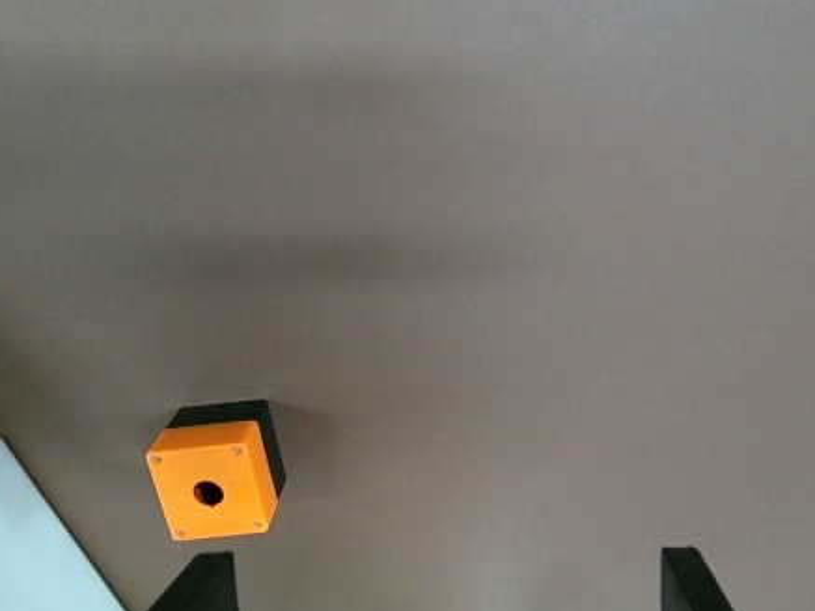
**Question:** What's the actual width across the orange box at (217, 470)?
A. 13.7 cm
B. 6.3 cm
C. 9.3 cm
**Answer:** C. 9.3 cm

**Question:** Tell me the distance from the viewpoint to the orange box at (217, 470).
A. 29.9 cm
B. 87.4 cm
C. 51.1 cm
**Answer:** C. 51.1 cm

